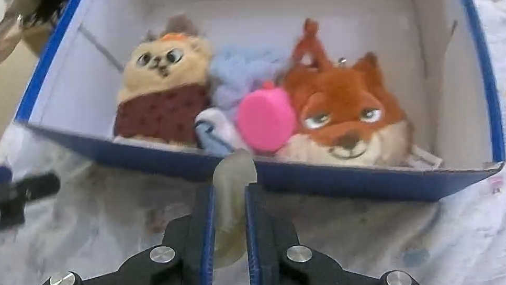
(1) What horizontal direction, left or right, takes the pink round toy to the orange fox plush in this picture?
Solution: right
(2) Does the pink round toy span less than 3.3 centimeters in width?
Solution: No.
